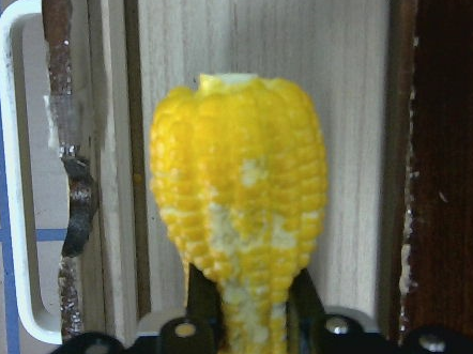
**Question:** In this picture, the handle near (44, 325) is left of the gripper or right? Reply in plain English.
**Answer:** Left!

**Question:** Along the approach direction, how far must the gripper still advance to reach the handle, in centimeters? Reply in plain English.
**Answer:** Around 7.9 cm forward.

**Question:** In the wrist cam, what up/down offset separates the end effector's pointing axis from the handle, in centimeters? Reply in plain English.
**Answer:** Jog 6.0 cm down.

